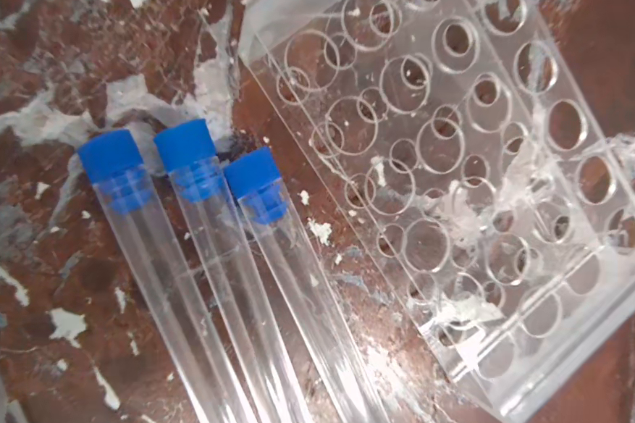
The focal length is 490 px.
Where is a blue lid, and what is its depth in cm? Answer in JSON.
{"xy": [185, 145], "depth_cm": 14.0}
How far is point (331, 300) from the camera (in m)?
0.166
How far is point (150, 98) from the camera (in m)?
0.149
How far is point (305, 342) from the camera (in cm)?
16.5
